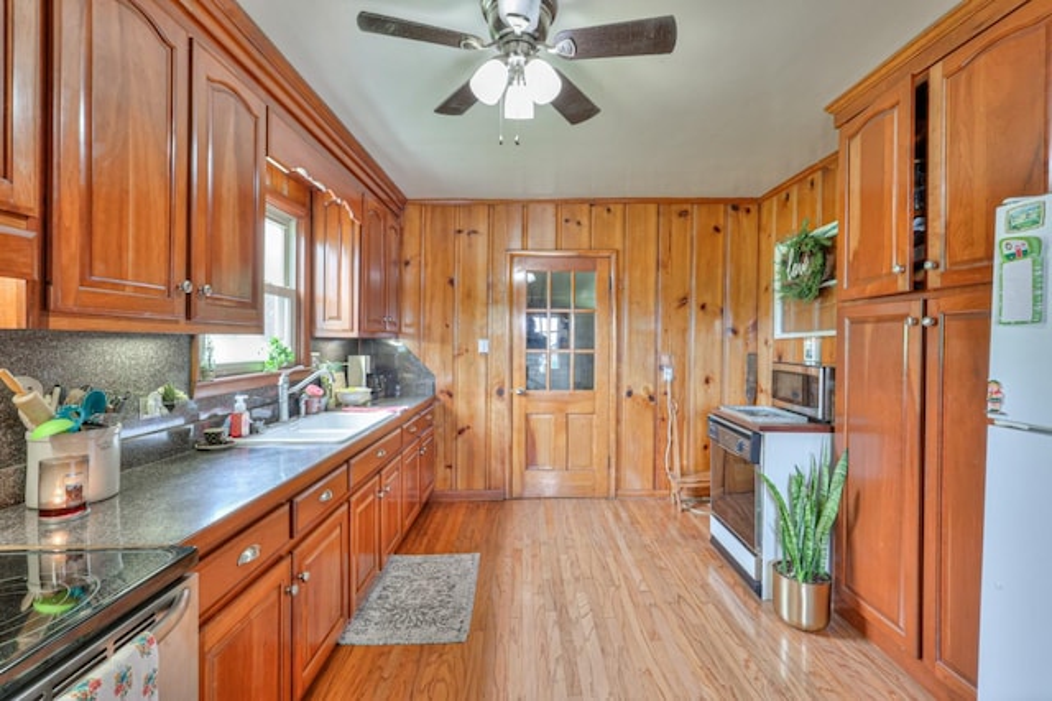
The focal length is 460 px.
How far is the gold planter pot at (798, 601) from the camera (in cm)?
213.1
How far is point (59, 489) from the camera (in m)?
1.145
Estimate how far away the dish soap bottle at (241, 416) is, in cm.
207.8
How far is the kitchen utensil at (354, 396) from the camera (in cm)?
311.1
